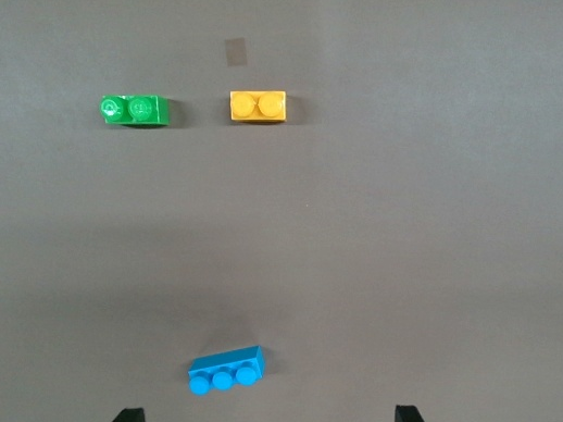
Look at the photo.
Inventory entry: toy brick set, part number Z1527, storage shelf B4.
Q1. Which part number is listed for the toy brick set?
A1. The part number listed is Z1527.

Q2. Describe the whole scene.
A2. Three studded toy bricks lie spread out on a plain grey-brown surface. Two are near the top left, and one is near the bottom. Two dark gripper tips show at the bottom edge.

Q3. Set the gripper width for the blue brick near [226, 370]: how wide is it? Round it.
A3. around 0.05 m

Q4. Tell me how long the blue brick near [226, 370] is, end to end. Round it.
A4. around 0.10 m

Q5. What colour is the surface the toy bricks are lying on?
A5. The surface is a dull grey-brown.

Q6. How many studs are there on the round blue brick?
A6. It's not round; it's an oblong brick.

